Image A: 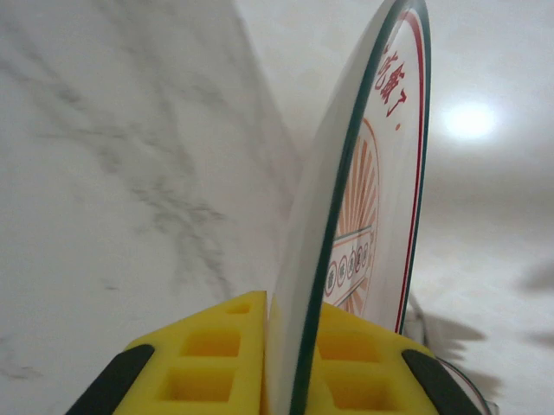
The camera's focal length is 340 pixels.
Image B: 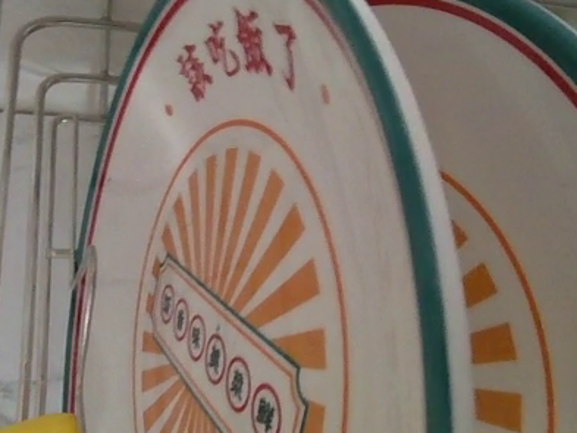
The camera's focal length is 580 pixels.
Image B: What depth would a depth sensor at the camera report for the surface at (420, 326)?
It's about 6.7 centimetres away.
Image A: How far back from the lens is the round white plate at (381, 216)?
Close to 18.0 centimetres.
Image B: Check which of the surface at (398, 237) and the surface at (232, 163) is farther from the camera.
I'd go with the surface at (232, 163).
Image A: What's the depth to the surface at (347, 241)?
It's about 14.2 centimetres away.
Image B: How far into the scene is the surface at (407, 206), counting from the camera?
7.0 centimetres from the camera.
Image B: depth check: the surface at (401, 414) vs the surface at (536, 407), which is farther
It would be the surface at (536, 407).
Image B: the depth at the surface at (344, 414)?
8.5 centimetres or so.
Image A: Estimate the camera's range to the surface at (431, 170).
The camera is 39.1 centimetres from the surface at (431, 170).
